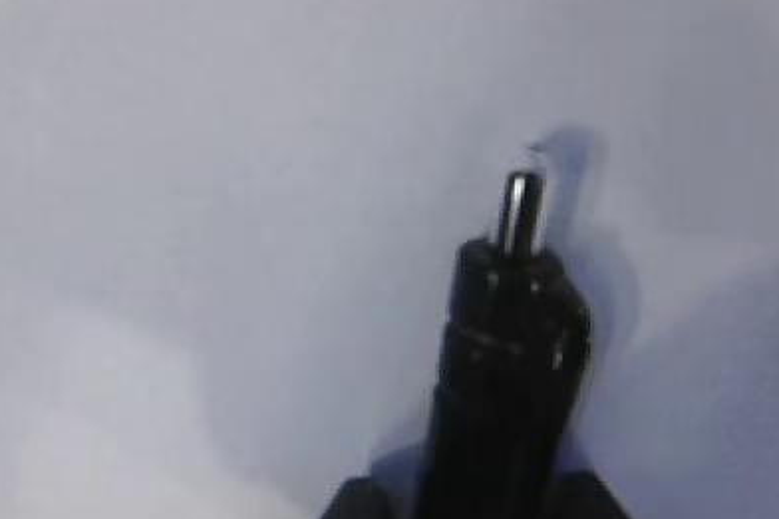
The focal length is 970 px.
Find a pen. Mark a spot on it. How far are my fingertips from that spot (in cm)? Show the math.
Where the fingertips would meet: at (461, 504), depth ≈ 12.1 cm
Pen: at (517, 329), depth ≈ 9.8 cm
Ahead = object depth - fingertip depth = 9.8 - 12.1 = -2.3 cm
Right of the fingertips ≈ 0.6 cm
Down from the fingertips ≈ -2.2 cm
Distance = √(ahead² + right² + down²) = √((-2.3)² + 0.6² + (-2.2)²) = 3.2 cm
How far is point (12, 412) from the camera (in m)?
0.124
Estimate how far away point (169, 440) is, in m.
0.122
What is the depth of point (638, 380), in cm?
11.1
